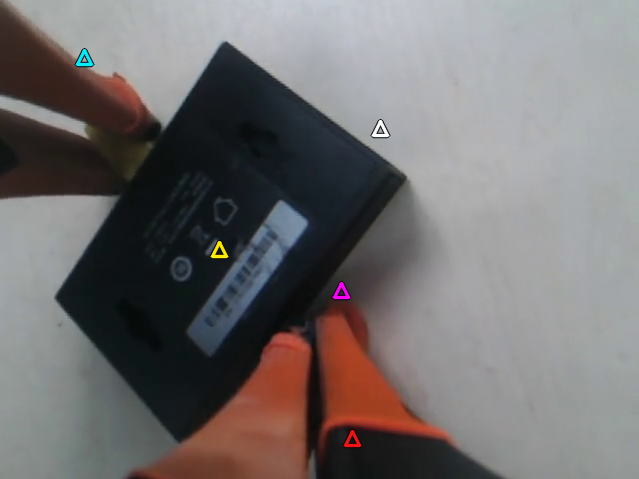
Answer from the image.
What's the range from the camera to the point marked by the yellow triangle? approximately 11.5 cm
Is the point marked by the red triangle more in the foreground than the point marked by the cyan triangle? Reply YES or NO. YES
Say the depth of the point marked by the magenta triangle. approximately 13.4 cm
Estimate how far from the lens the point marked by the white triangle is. approximately 13.2 cm
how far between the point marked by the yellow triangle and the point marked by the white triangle approximately 5.4 cm
